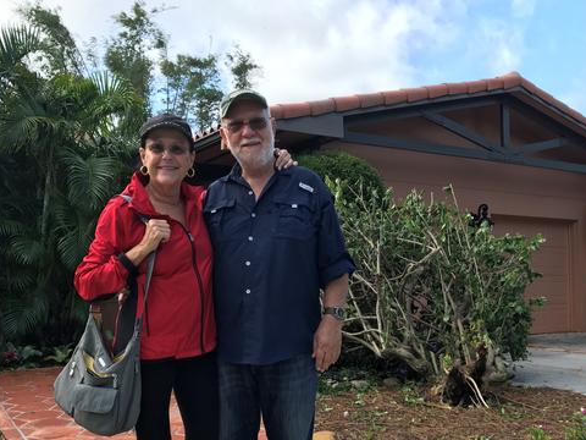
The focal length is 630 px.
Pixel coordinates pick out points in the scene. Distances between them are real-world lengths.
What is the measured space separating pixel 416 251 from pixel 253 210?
3.38 meters

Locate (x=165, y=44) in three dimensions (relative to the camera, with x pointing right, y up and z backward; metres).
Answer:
(-4.88, 6.70, -24.40)

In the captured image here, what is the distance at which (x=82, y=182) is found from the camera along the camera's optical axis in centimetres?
702

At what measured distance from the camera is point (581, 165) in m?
10.7

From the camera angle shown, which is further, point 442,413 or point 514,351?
point 514,351

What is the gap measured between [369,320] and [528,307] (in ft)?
4.58

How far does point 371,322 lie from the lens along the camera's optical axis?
5.69 meters

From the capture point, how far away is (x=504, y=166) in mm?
10446

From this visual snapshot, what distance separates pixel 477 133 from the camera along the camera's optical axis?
10279 mm

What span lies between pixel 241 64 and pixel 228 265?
24112 millimetres

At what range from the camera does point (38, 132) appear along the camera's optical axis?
702 cm

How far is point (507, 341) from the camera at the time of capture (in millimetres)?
5536

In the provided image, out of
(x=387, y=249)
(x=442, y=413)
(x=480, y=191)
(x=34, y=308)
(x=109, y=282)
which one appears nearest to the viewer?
(x=109, y=282)

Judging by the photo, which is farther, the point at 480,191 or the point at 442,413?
the point at 480,191

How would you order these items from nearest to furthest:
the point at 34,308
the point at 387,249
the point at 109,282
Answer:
1. the point at 109,282
2. the point at 387,249
3. the point at 34,308

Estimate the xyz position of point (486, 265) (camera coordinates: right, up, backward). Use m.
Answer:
(1.63, -0.38, -5.29)

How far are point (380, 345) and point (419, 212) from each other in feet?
3.90

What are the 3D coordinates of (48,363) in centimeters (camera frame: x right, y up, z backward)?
(-273, -160, -716)

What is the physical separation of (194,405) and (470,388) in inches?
113

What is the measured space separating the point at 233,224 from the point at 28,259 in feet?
16.9

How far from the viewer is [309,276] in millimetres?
2337

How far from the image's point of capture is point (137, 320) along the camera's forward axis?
2294mm

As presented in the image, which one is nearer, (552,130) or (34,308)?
(34,308)
